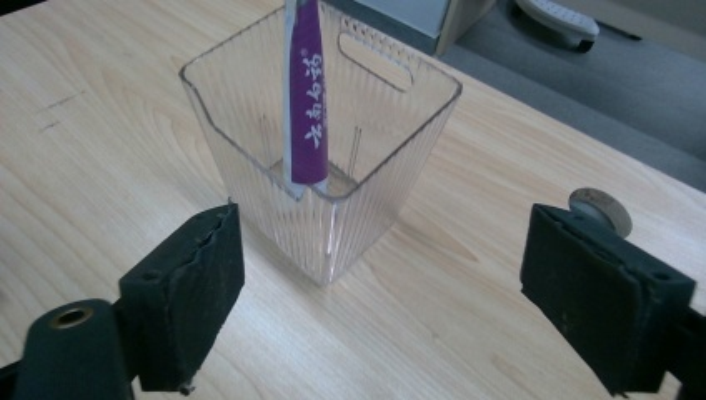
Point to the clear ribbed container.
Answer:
[333,207]

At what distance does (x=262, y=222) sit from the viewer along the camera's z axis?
0.232m

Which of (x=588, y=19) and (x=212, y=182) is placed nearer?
(x=212, y=182)

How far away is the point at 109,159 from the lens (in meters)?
0.268

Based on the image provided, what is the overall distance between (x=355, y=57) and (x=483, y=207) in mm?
146

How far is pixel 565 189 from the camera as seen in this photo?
298 millimetres

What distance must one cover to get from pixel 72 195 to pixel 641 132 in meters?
1.612

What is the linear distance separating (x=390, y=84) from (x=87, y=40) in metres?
0.319

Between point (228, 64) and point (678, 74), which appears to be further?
point (678, 74)

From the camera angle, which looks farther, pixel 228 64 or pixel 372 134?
pixel 372 134

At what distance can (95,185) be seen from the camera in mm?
254

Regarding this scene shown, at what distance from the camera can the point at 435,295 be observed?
234mm

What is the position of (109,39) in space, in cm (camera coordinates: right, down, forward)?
(-23.5, -15.5, 34.7)

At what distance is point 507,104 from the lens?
353 millimetres

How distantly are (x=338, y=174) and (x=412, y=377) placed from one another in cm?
15.0

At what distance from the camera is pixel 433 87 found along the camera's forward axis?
18.3cm

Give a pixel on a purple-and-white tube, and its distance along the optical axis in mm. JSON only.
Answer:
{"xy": [305, 100], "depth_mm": 200}

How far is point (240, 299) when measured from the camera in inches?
8.63

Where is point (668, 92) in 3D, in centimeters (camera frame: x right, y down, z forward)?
(125.6, -42.6, 142.7)
